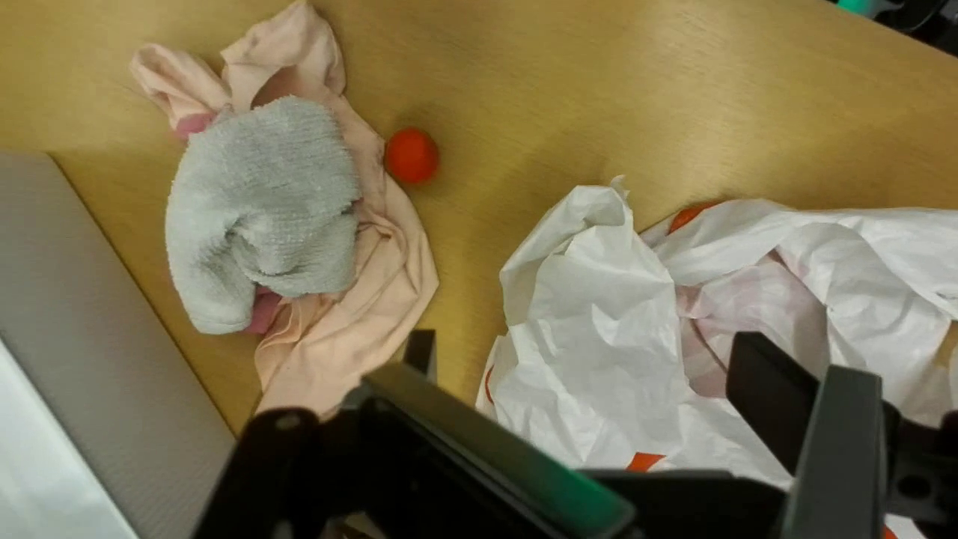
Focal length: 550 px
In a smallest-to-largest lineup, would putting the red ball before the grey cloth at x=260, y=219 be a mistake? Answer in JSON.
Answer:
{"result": "no"}
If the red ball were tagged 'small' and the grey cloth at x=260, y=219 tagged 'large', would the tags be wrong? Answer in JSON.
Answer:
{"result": "no"}
